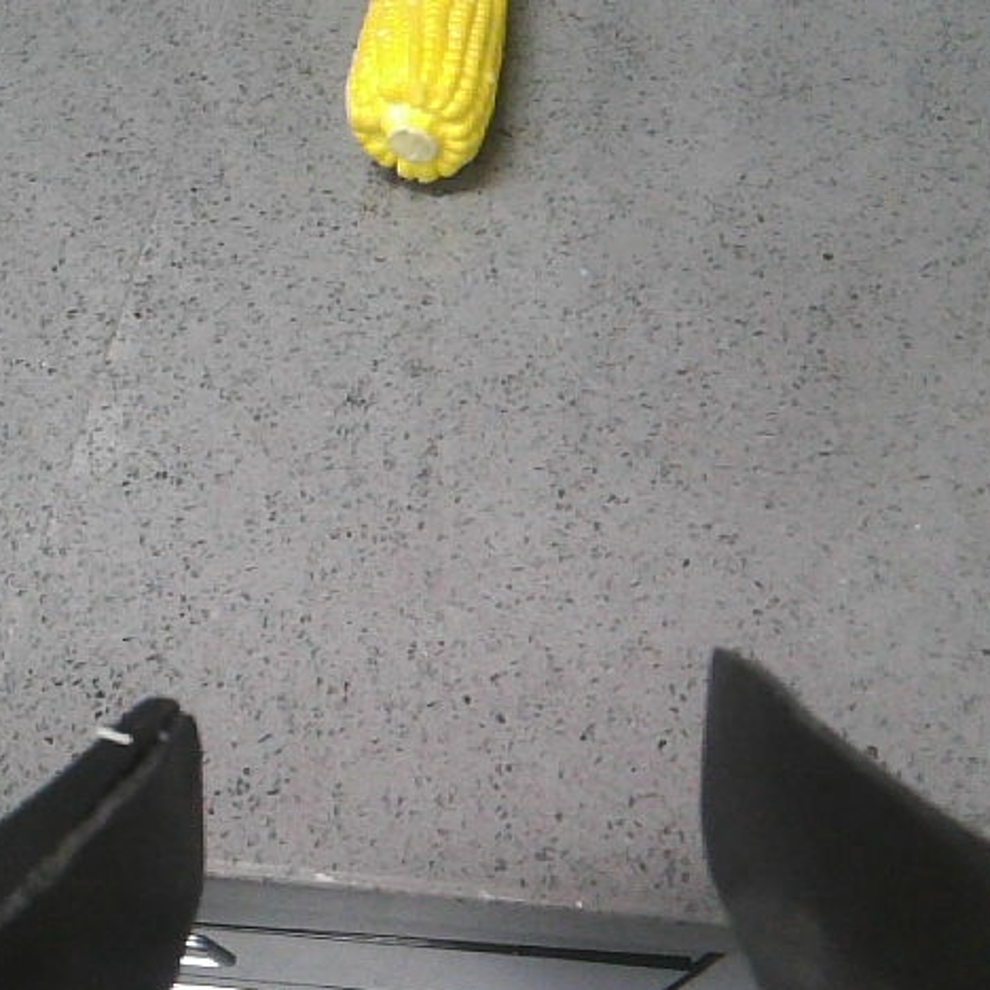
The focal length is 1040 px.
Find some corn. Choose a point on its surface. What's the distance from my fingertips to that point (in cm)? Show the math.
Where the fingertips would meet: pixel (464, 768), depth ≈ 11.7 cm
Corn: pixel (424, 79), depth ≈ 35.2 cm
Ahead = object depth − fingertip depth = 35.2 − 11.7 = 23.5 cm
Right of the fingertips ≈ -0.8 cm
Down from the fingertips ≈ -16.8 cm
Distance = √(ahead² + right² + down²) = √(23.5² + (-0.8)² + (-16.8)²) = 28.9 cm
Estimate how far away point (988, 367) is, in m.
0.331
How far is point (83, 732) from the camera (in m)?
0.277
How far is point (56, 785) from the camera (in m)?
0.093
